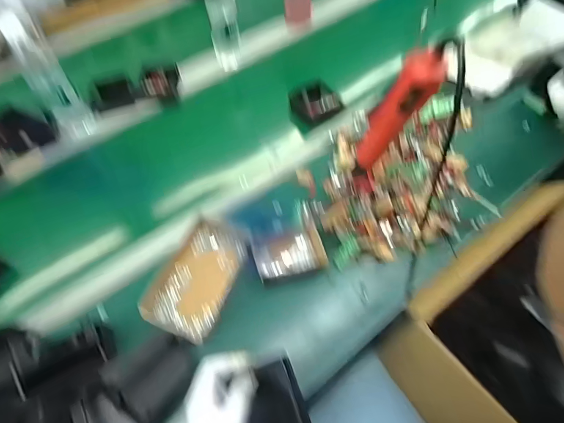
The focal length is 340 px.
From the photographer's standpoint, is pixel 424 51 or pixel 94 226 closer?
pixel 424 51

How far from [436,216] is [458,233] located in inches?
1.89

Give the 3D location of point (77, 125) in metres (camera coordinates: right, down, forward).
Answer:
(-0.437, -0.183, 0.702)

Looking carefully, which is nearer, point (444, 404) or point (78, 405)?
point (78, 405)

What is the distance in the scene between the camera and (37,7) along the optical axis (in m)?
0.810

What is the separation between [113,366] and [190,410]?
0.384ft

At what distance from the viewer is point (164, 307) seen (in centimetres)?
50.4

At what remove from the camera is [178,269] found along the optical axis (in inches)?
21.20

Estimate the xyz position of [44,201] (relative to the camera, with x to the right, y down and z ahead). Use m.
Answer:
(-0.531, -0.023, 0.732)

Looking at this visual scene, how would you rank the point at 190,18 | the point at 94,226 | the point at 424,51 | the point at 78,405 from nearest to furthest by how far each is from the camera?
1. the point at 424,51
2. the point at 78,405
3. the point at 94,226
4. the point at 190,18

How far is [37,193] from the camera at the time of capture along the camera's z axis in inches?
27.89

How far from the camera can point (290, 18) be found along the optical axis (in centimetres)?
88.9

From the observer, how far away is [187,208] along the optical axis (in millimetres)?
1011

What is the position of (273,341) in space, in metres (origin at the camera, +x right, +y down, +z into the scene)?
(-0.013, 0.191, 0.493)

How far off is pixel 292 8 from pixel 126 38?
51.1 centimetres

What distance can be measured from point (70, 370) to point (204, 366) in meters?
0.190

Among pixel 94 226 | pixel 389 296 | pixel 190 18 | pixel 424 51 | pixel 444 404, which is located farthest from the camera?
pixel 190 18

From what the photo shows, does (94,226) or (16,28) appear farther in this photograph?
(94,226)

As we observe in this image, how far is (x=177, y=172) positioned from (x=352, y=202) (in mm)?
577

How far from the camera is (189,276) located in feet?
1.754

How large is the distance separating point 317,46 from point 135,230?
0.728 metres

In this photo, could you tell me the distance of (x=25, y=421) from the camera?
0.369 metres

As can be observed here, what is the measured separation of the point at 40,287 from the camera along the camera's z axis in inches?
31.12
